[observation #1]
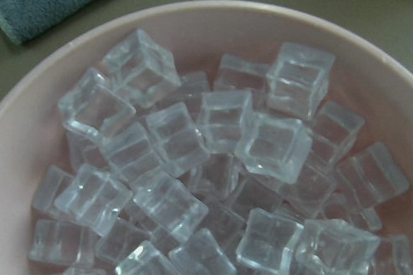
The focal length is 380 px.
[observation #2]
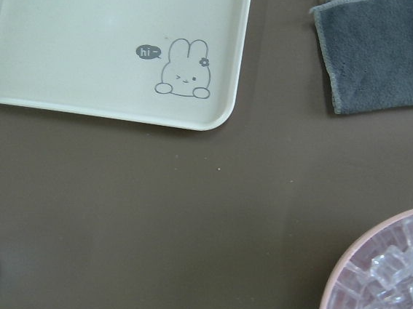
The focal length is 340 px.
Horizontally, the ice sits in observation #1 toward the left.
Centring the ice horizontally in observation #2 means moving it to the left.
